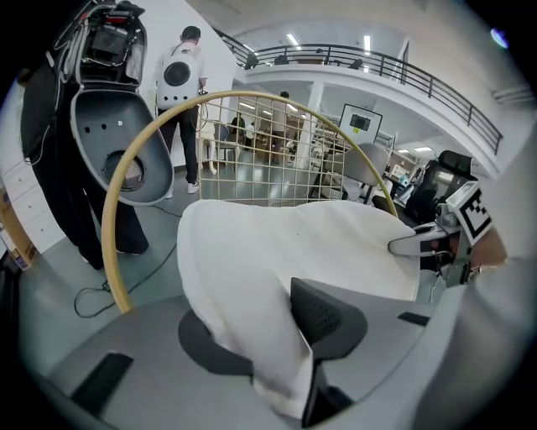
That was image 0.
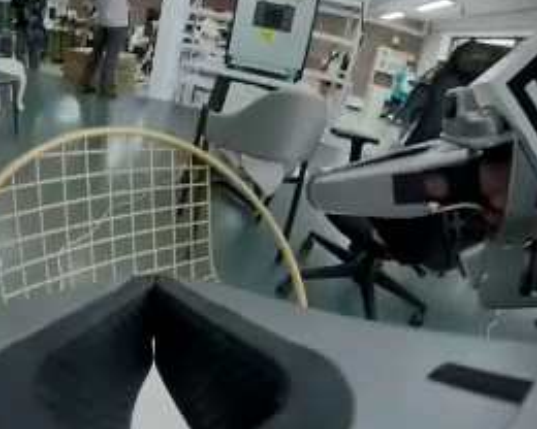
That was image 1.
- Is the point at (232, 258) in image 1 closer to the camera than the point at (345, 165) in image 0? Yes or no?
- No.
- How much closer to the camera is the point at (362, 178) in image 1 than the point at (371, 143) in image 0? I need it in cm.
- 36.5cm.
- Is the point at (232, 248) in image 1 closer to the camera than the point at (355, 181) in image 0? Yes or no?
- No.
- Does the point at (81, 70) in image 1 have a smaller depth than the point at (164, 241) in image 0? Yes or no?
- No.
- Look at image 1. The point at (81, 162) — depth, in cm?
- About 168.1cm.
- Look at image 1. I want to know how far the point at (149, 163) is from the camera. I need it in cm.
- About 198.2cm.
